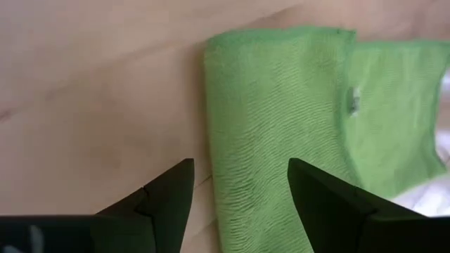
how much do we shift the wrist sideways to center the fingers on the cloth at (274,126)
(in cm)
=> right: 2.0 centimetres
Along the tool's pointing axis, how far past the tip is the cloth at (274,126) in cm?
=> 3.1 centimetres
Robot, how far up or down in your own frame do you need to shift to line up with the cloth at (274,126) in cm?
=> up: 0.9 centimetres
